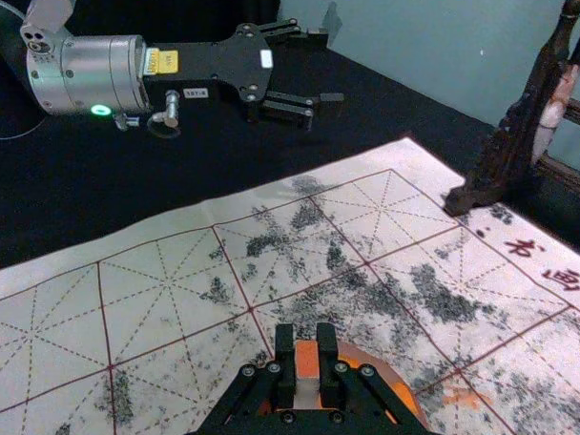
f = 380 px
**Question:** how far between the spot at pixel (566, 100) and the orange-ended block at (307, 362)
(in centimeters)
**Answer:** 25.1 centimeters

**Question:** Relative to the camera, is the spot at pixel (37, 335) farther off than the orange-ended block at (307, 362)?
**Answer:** yes

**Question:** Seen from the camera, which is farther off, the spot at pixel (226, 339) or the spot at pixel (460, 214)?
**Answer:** the spot at pixel (460, 214)

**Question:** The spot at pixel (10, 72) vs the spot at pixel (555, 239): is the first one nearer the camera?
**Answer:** yes

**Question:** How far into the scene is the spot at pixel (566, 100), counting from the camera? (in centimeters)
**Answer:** 25.3 centimeters

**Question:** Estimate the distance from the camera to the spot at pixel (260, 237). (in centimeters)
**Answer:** 32.9 centimeters

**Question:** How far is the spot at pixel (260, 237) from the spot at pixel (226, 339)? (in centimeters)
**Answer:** 10.0 centimeters

